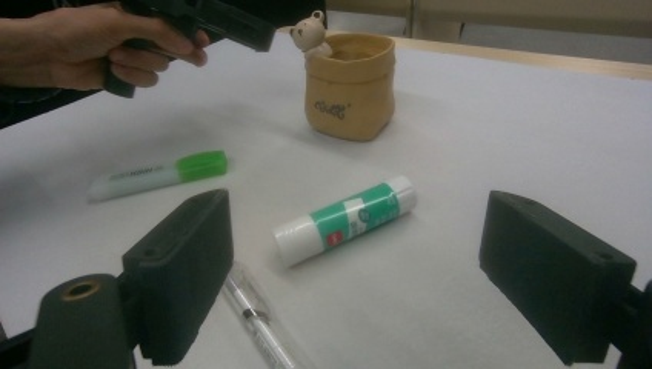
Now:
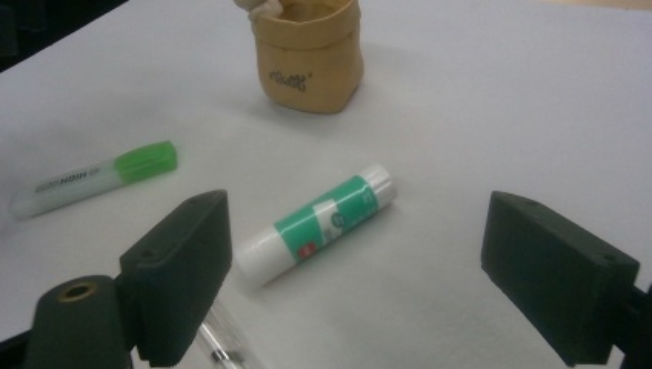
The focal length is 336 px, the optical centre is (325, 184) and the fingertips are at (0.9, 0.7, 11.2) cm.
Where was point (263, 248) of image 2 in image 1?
[299, 232]
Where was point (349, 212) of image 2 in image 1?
[374, 211]
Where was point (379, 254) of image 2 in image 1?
[397, 251]
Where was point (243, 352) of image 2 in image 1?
[271, 315]
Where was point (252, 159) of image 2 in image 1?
[292, 171]
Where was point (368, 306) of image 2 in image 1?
[384, 291]
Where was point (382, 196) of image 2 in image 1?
[403, 200]
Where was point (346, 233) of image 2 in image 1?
[369, 231]
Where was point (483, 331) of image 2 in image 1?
[488, 318]
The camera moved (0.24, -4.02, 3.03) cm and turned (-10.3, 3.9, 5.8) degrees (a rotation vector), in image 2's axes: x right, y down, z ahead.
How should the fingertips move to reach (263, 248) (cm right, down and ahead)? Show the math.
Same point in image 1: (299, 232)
Lens distortion: small
Corrected for the turn = (299, 232) rotated by (10.3, -3.9, -5.8) degrees = (278, 175)
Disparity in y = 175 - 248 = -73 px
Pixels from centre = 175 - 184 = -9 px
Depth = (focal length · move down - pixels from centre · move ahead) / disparity = (336 · (-4.02) - (-9) · 3.03) / (-73) = (-1350.72 - (-27.27)) / (-73) = -1323.45 / (-73) = 18.1 cm
Right of the camera = (x - centre x) · depth / focal length = (263 - 325) · 18.1 / 336 = -3.3 cm
Down from the camera = (y - centre y) · depth / focal length = (248 - 184) · 18.1 / 336 = 3.4 cm
Offset = (right, down, depth) - fingertips = (-3.3, 3.4, 18.1) - (0.9, 0.7, 11.2) = (-4.2, 2.7, 6.9) cm
Is that point where the fingertips would close? no
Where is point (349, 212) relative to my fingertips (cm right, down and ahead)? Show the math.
Same point in image 1: (374, 211)
Lens distortion: small
Corrected for the turn = (374, 211) rotated by (10.3, -3.9, -5.8) degrees = (350, 147)
Disparity in y = 147 - 212 = -65 px
Pixels from centre = 147 - 184 = -37 px
Depth = (focal length · move down - pixels from centre · move ahead) / disparity = (336 · (-4.02) - (-37) · 3.03) / (-65) = (-1350.72 - (-112.11)) / (-65) = -1238.61 / (-65) = 19.1 cm
Right of the camera = (x - centre x) · depth / focal length = (349 - 325) · 19.1 / 336 = 1.4 cm
Down from the camera = (y - centre y) · depth / focal length = (212 - 184) · 19.1 / 336 = 1.6 cm
Offset = (right, down, depth) - fingertips = (1.4, 1.6, 19.1) - (0.9, 0.7, 11.2) = (0.5, 0.9, 7.9) cm
Is that point where the fingertips would close? no
